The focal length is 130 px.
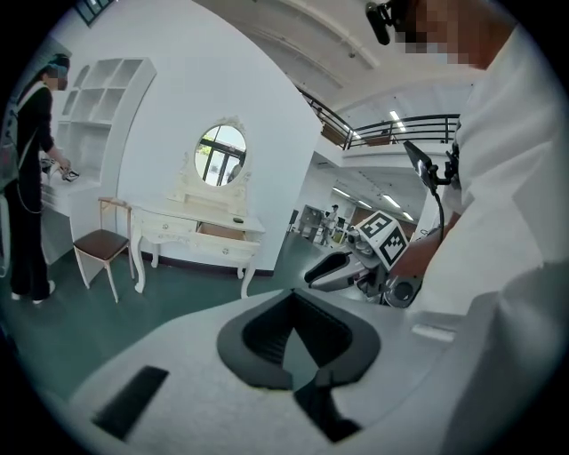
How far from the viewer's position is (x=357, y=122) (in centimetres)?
310.3

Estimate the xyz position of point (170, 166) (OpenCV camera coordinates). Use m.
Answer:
(-1.074, -0.551, 0.937)

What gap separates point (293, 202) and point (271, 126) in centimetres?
89.6

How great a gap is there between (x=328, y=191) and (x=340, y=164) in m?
1.385

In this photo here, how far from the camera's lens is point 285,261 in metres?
2.500

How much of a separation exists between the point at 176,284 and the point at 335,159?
166.93 inches

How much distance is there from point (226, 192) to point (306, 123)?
1.220 meters

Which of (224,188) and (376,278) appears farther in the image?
(224,188)

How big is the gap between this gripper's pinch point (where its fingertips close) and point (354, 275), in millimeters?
145

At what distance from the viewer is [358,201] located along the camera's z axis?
508.6 cm

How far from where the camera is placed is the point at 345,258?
0.227 meters

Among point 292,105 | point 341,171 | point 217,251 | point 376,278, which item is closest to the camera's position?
point 376,278

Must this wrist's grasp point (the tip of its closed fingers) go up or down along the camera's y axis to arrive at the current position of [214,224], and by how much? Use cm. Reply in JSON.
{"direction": "up", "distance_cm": 6.8}

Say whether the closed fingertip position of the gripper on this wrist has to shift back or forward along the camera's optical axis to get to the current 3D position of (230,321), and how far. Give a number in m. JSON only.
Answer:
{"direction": "back", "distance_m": 0.048}

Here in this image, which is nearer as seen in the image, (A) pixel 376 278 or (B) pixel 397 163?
(A) pixel 376 278

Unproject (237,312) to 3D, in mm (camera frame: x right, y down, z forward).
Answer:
(-30, 53, 71)

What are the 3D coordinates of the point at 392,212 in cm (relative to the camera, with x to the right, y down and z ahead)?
(466.2, -60.6, 504.3)

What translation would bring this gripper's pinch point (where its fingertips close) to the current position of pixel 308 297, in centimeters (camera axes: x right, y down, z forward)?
(0.8, 0.1, -1.6)

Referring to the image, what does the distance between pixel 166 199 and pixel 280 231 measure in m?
1.267

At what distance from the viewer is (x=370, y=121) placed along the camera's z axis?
2855 millimetres

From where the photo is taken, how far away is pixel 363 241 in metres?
0.208

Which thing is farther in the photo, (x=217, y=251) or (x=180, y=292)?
(x=180, y=292)

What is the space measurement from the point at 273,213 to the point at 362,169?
3.094 meters

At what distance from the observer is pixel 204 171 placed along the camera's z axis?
1.117 m

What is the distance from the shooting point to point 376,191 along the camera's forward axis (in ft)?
14.537

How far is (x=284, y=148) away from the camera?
136.2cm

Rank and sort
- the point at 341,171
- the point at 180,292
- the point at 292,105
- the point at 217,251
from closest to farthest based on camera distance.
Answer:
the point at 217,251 < the point at 180,292 < the point at 292,105 < the point at 341,171
